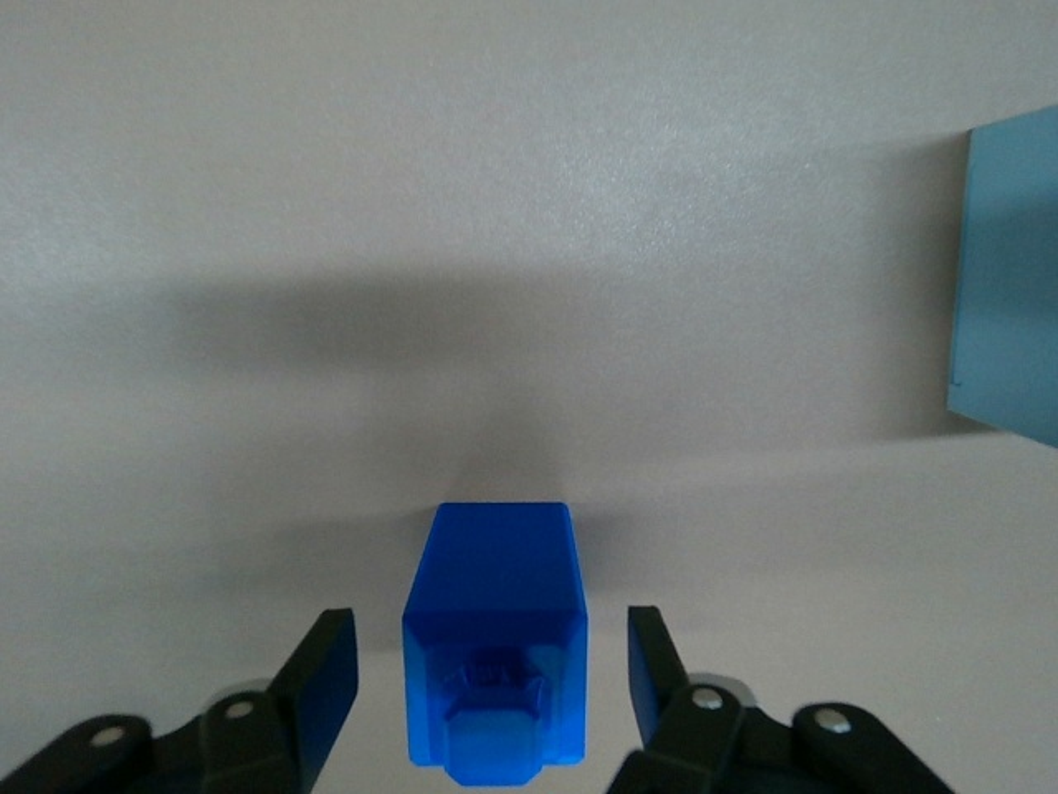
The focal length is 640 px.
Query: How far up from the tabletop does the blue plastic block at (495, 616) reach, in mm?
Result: Around 83 mm
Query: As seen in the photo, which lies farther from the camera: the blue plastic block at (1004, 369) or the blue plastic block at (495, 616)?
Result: The blue plastic block at (1004, 369)
